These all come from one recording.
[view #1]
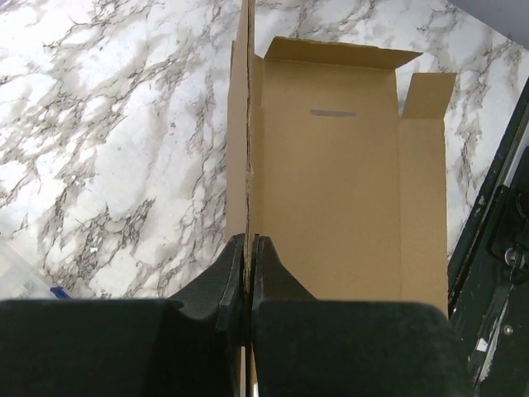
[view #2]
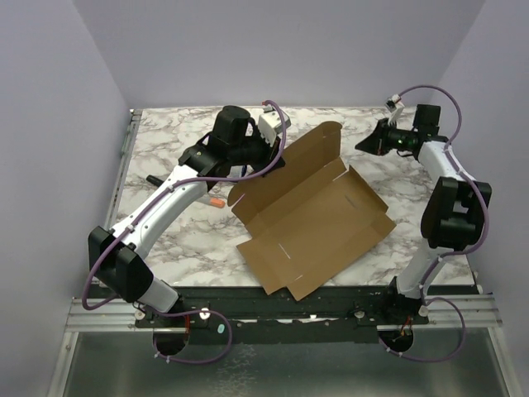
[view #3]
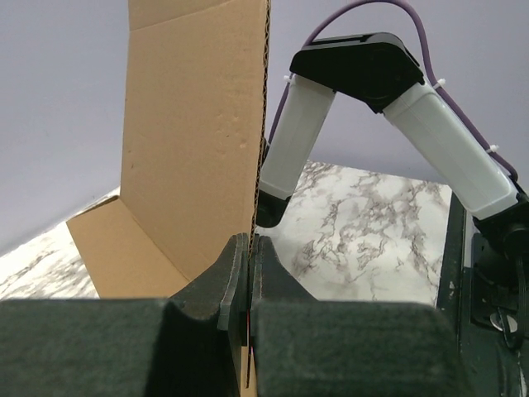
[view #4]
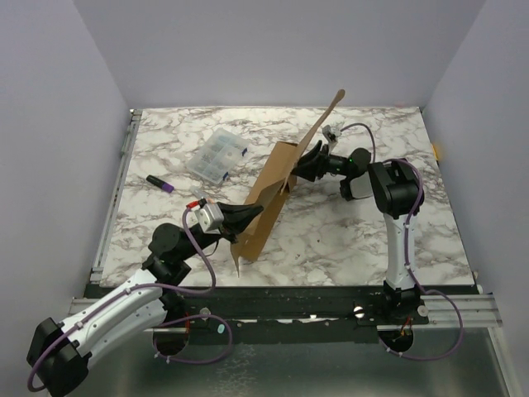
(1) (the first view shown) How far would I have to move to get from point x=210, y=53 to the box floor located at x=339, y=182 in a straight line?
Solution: roughly 0.266 metres
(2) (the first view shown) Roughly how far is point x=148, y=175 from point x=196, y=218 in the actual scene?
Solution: roughly 0.082 metres
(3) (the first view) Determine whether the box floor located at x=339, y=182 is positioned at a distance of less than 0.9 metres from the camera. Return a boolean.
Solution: true
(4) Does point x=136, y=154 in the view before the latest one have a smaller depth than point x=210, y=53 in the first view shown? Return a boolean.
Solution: true
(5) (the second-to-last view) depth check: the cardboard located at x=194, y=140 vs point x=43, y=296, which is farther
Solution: point x=43, y=296
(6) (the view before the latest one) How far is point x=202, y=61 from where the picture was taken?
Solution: roughly 0.193 metres
